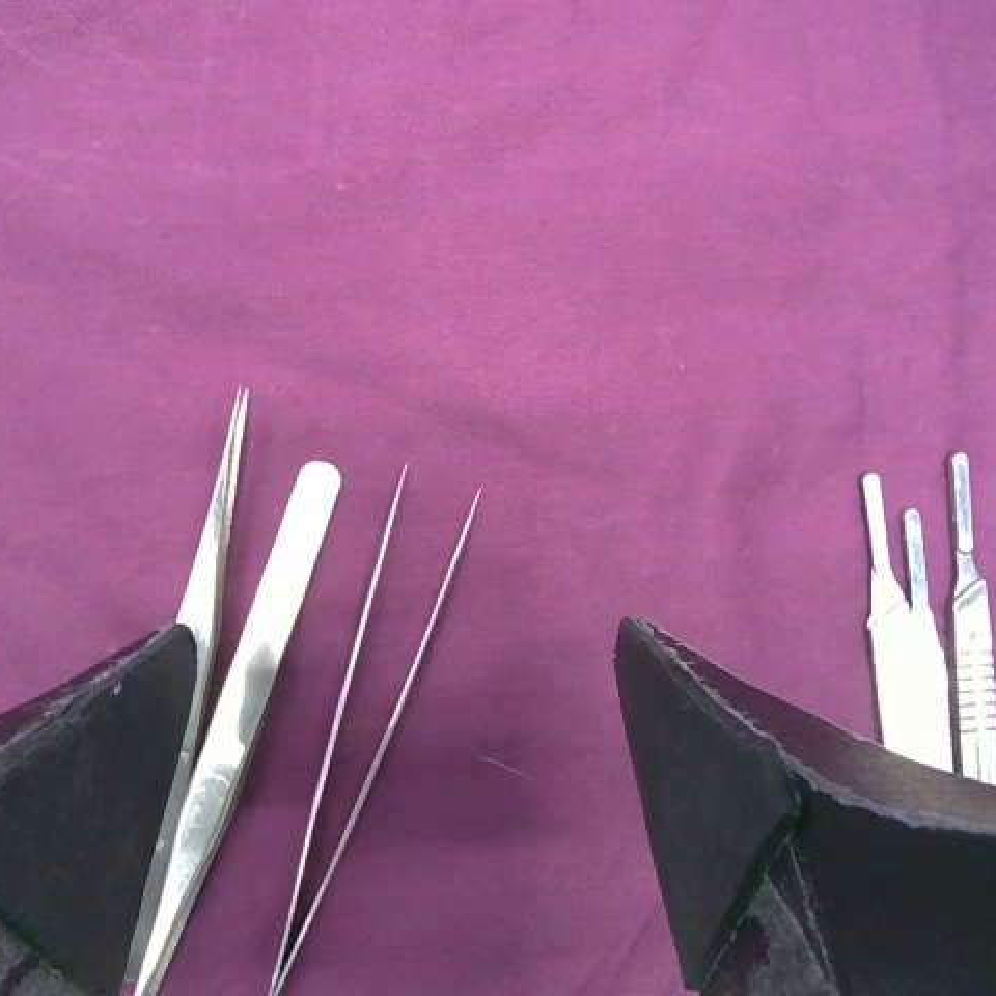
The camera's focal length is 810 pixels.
### How far past the fingertips, in the pointing direction, is the cloth @ (642, 268) (inches)?
Approx. 3.2 inches.

### Does aligning the hand with the cloth @ (642, 268) involve moving right? Answer yes or no.
Yes

